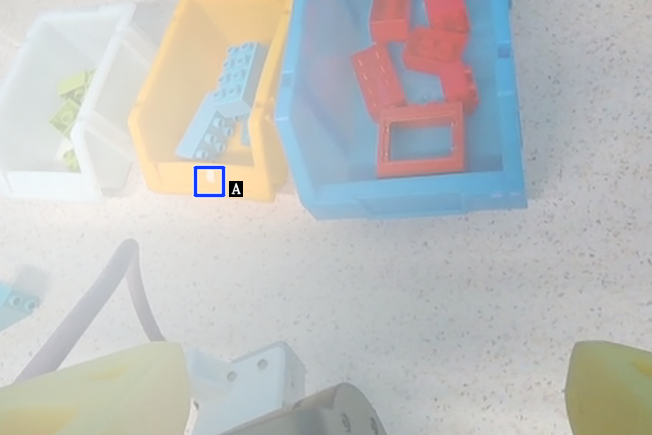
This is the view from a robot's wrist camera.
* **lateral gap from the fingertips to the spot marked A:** Left 0.128 m.
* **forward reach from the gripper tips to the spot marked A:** 0.337 m.
